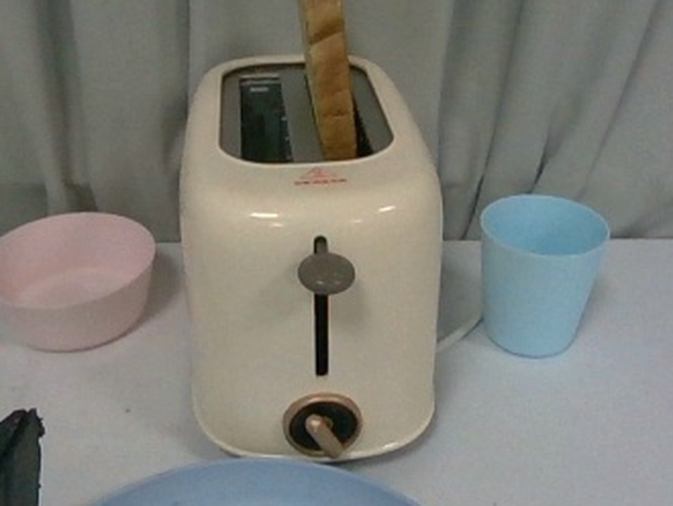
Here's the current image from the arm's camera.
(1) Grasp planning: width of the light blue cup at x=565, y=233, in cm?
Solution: 6 centimeters
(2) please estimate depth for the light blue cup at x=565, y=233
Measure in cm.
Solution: 51 centimeters
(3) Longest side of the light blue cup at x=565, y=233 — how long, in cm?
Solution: 10 centimeters
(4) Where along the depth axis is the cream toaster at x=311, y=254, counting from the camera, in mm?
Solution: 358 millimeters
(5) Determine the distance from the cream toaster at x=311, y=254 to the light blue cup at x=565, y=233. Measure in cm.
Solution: 23 centimeters
